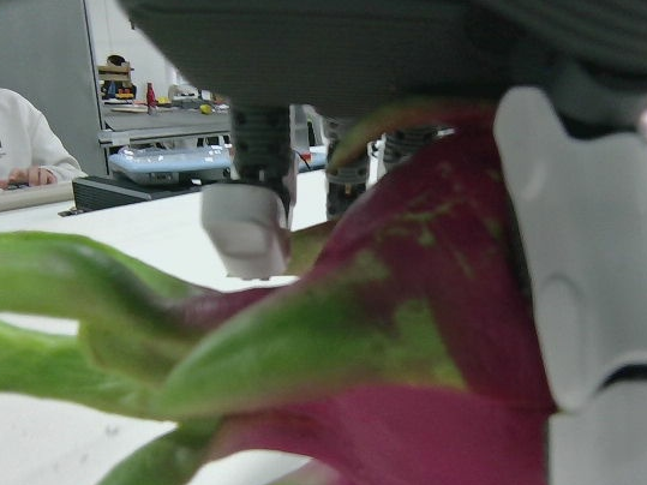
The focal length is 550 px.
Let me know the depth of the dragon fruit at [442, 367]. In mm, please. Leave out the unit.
85
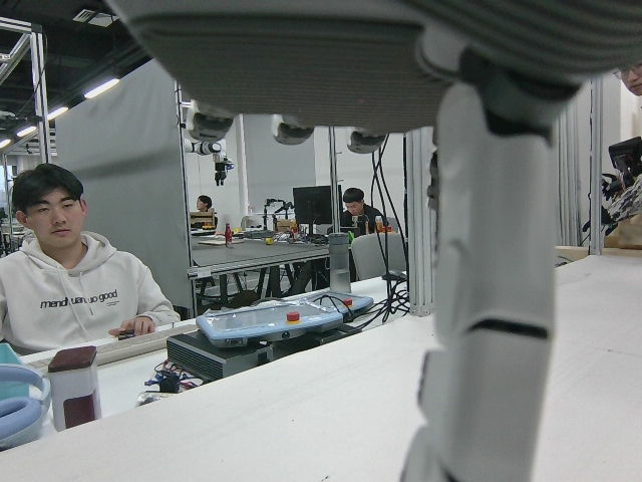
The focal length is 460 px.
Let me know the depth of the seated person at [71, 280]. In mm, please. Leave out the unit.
1446
